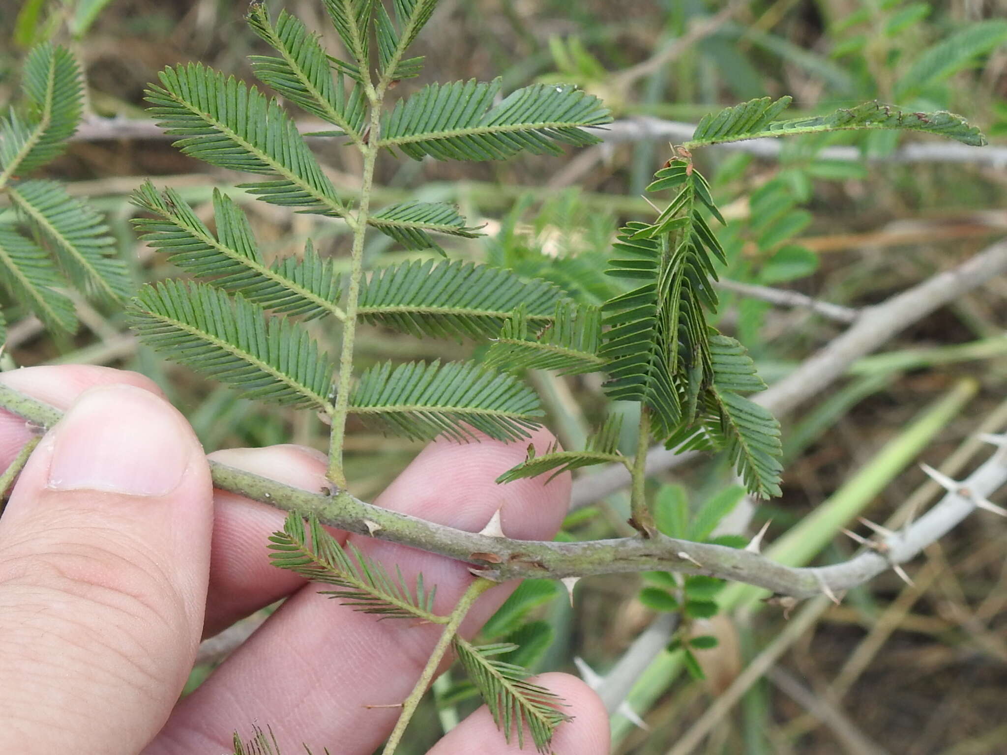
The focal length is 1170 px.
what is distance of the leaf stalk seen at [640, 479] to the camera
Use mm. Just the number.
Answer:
133
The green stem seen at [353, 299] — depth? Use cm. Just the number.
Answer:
13.1
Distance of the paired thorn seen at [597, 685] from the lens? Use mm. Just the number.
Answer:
171
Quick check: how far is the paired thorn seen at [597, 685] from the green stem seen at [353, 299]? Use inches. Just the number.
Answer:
2.9
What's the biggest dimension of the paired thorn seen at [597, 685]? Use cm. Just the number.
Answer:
1.5
